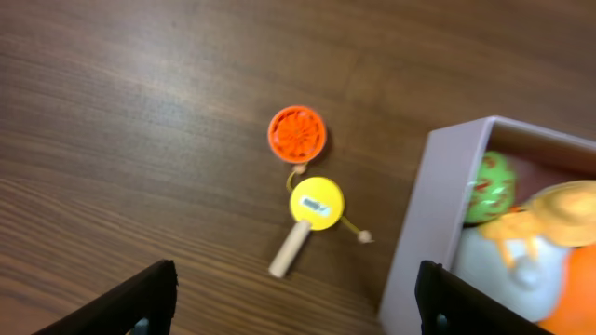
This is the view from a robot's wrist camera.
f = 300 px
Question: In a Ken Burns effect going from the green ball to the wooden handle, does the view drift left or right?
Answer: Left

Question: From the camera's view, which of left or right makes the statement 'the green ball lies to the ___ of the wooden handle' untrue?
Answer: Left

